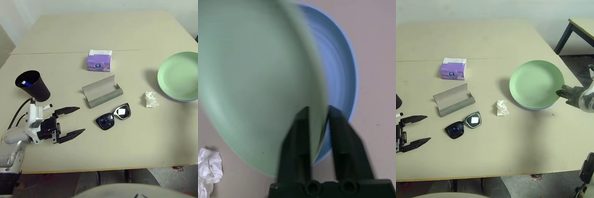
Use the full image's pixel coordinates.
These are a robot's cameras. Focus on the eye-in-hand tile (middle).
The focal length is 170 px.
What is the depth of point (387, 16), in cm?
19.2
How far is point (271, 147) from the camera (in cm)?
17.4
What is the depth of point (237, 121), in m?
0.189
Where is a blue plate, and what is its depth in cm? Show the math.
Pixel: (336, 82)
Opposite edges: (320, 10), (353, 115)
Size in the image = sqrt((353 - 320)^2 + (115 - 10)^2) = 110 px
Real size: about 12.6 cm
Depth = focal length * real size / size in the image = 170 * 12.6 / 110 = 19.5 cm
